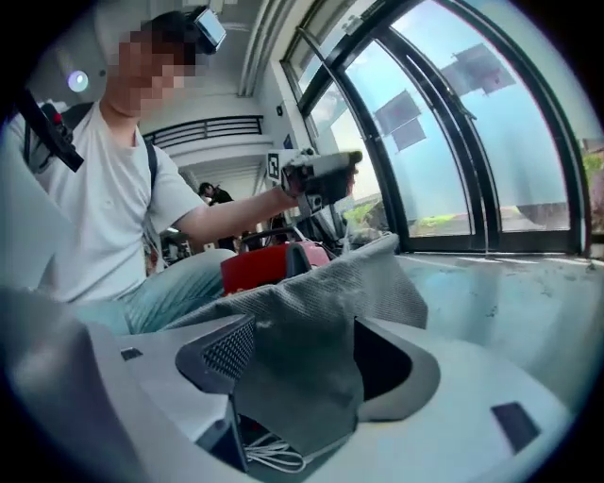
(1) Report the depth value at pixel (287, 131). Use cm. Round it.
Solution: Roughly 207 cm from the viewpoint.
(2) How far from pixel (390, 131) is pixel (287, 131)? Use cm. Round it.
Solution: About 173 cm.
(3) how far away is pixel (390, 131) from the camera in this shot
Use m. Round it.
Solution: 1.05 m, roughly.
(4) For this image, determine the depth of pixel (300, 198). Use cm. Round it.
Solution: 26 cm, roughly.
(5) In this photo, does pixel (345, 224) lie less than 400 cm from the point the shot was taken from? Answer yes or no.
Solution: Yes.
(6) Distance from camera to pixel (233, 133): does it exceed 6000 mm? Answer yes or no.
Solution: No.
